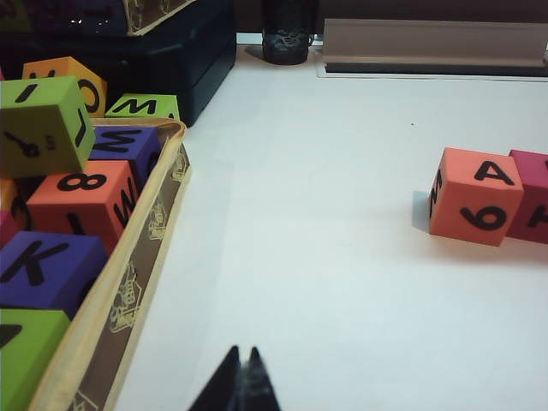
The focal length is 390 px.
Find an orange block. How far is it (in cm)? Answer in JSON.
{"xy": [476, 193], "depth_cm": 27.5}
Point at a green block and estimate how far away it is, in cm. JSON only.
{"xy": [46, 130], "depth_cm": 25.4}
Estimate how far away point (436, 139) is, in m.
0.43
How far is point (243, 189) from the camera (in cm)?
35.0
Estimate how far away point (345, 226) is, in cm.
31.3
